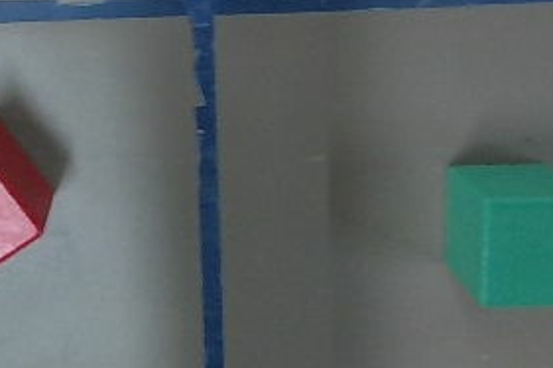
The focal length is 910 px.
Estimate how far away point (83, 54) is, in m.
0.41
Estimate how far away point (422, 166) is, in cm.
43.0
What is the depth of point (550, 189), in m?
0.39
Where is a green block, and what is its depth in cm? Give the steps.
Pixel: (522, 223)
Edges: (521, 166), (521, 306)
Size in pixels = 306 - 166 = 140 px
Physical size: about 6.4 cm
Depth = focal length * physical size / size in pixels = 910 * 6.4 / 140 = 41.6 cm
